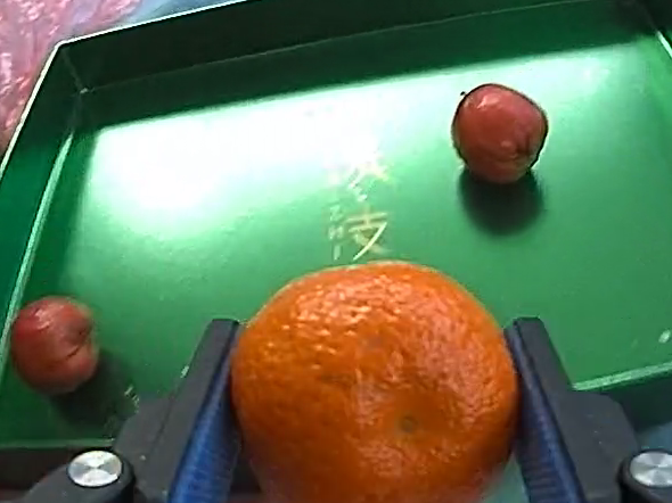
**which one closer to camera, the green tray or the red apple located at (498, 126)?
[1] the green tray
[2] the red apple**
2

**What gripper opening do I need for the red apple located at (498, 126)?
[1] 4.6 centimetres
[2] 3.2 centimetres**
2

